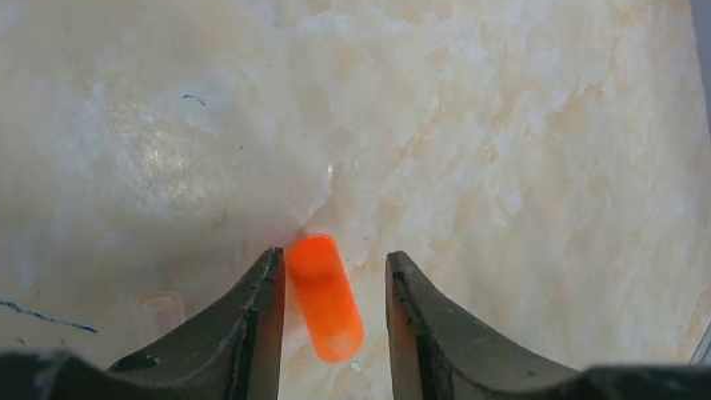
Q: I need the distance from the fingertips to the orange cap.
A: 9 millimeters
